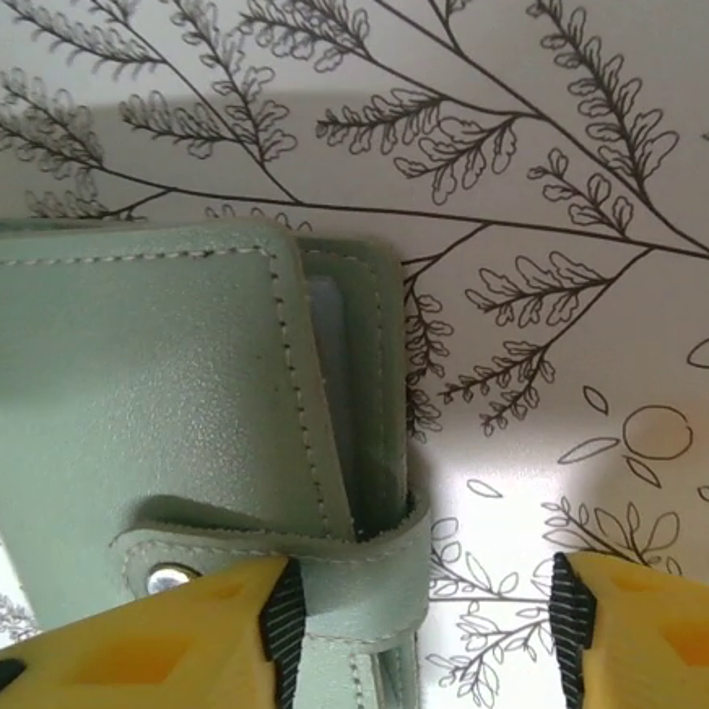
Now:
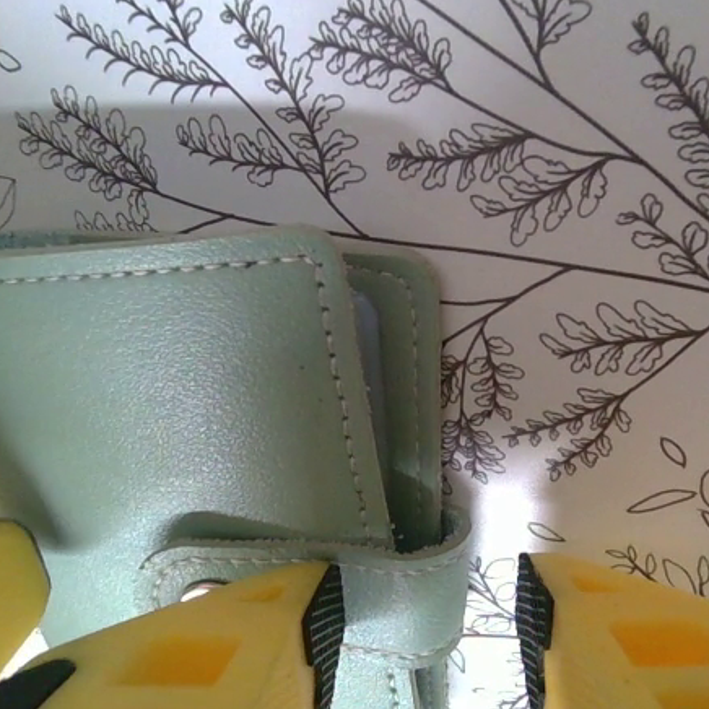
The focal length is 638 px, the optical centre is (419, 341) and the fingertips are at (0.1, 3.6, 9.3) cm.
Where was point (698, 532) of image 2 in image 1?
[625, 479]
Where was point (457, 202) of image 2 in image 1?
[382, 165]
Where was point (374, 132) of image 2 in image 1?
[303, 101]
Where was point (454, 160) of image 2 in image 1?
[377, 124]
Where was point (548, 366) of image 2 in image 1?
[475, 321]
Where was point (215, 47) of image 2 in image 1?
[153, 26]
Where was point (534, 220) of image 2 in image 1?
[453, 179]
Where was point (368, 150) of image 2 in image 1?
[298, 119]
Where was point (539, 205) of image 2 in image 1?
[456, 164]
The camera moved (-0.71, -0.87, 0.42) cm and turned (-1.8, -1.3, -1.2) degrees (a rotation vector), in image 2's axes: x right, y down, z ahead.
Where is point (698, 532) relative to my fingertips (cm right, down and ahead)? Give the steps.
Same point in image 1: (625, 479)
Lens distortion: small
Corrected for the turn = (625, 479) rotated by (1.8, 1.3, 1.2) degrees = (637, 464)
Parallax in y = 464 - 532 = -68 px
Pixels from centre = 464 - 341 = 123 px
Depth = (focal length × move down - pixels from centre × move ahead) / parallax = (638 × (-0.87) - 123 × 0.42) / (-68) = (-555.06 - 51.66) / (-68) = -606.72 / (-68) = 8.9 cm
Right of the camera = (x - centre x) × depth / focal length = (698 - 419) × 8.9 / 638 = 3.9 cm
Down from the camera = (y - centre y) × depth / focal length = (532 - 341) × 8.9 / 638 = 2.7 cm
From the fingertips = (right, down, depth) - fingertips = (3.9, 2.7, 8.9) - (0.1, 3.6, 9.3) = (3.8, -0.9, -0.4) cm
Is that point where the fingertips would close? maybe
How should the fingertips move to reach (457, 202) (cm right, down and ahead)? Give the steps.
Same point in image 1: (382, 165)
Lens distortion: small
Corrected for the turn = (382, 165) rotated by (1.8, 1.3, 1.2) degrees = (400, 143)
Parallax in y = 143 - 202 = -59 px
Pixels from centre = 143 - 341 = -198 px
Depth = (focal length × move down - pixels from centre × move ahead) / parallax = (638 × (-0.87) - (-198) × 0.42) / (-59) = (-555.06 - (-83.16)) / (-59) = -471.9 / (-59) = 8.0 cm
Right of the camera = (x - centre x) × depth / focal length = (457 - 419) × 8.0 / 638 = 0.5 cm
Down from the camera = (y - centre y) × depth / focal length = (202 - 341) × 8.0 / 638 = -1.7 cm
From the fingertips = (right, down, depth) - fingertips = (0.5, -1.7, 8.0) - (0.1, 3.6, 9.3) = (0.4, -5.3, -1.3) cm
Is that point where the fingertips would close? no
